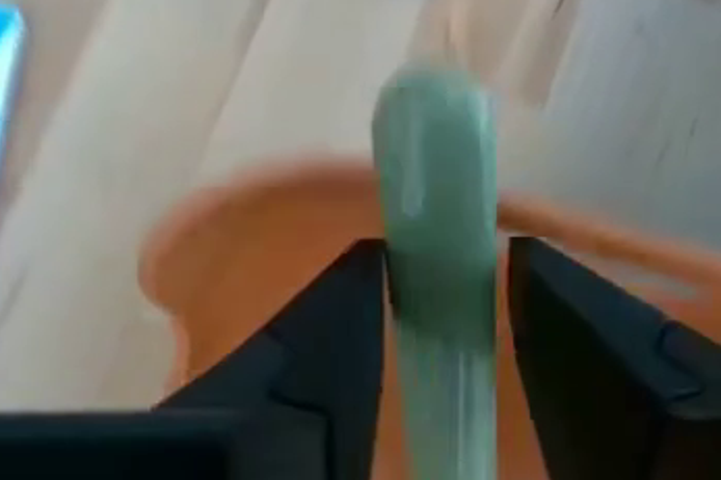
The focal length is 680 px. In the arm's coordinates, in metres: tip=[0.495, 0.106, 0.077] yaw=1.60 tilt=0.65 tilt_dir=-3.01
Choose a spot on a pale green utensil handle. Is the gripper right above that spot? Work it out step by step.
Pale green utensil handle: pixel (435, 235)
Where the gripper would land: (458, 269)
Error right in the picture ≈ -0.004 m
Error up in the picture ≈ 0.003 m
Picture right, in the arm's axes = (cos(yaw), sin(yaw)) = (cos(1.60), sin(1.60)) = (-0.029, 1.000)
Picture up, in the arm's axes = (-sin(yaw), cos(yaw)) = (-1.000, -0.029)
Move = error right * picture right + error up * picture up = -0.004 * (-0.029, 1.000) + 0.003 * (-1.000, -0.029) = (-0.003, -0.004) m
Target = tip + move = (0.495, 0.106) + (-0.003, -0.004) = (0.492, 0.102) m
Length of the move = sqrt((-0.003)^2 + (-0.004)^2) = 0.005 m
Lined up (within 0.02 m)? 0.005 < 0.02, so yes
